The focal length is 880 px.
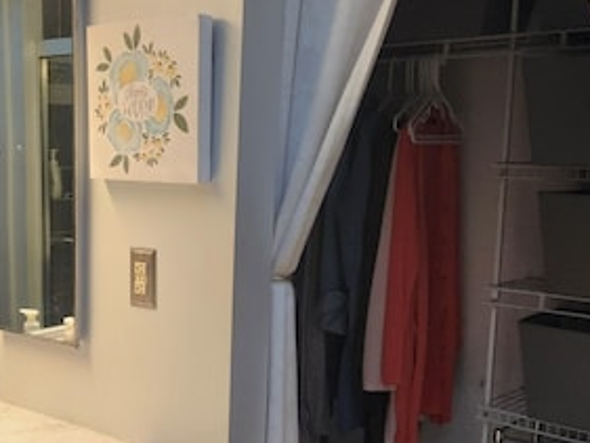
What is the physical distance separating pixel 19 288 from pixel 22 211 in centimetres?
20

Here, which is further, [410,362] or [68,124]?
[410,362]

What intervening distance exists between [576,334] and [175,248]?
117 centimetres

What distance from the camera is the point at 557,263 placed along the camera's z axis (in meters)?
2.54

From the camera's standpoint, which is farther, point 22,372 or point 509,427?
point 509,427

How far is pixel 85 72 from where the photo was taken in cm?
204

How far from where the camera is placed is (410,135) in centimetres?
274

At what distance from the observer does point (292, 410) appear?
1965 mm

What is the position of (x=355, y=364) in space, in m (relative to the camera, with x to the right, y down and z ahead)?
(0.18, 0.44, 2.77)

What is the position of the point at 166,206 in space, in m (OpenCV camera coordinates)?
(-0.28, -0.03, 1.91)

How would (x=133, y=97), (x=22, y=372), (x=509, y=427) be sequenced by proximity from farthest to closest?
(x=509, y=427) > (x=22, y=372) > (x=133, y=97)

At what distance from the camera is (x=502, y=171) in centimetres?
287

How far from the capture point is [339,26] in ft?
6.26

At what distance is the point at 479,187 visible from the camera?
2.99 m

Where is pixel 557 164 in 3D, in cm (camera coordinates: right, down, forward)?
(70, -15, 256)

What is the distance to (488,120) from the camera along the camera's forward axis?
9.71 ft

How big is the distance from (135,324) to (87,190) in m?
0.34

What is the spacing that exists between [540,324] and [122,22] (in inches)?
56.6

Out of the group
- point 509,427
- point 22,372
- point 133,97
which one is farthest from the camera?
point 509,427

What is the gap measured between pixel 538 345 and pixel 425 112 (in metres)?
0.78

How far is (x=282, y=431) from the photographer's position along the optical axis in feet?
6.38

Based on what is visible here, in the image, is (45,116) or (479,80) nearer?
(45,116)

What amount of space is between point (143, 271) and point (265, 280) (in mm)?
275
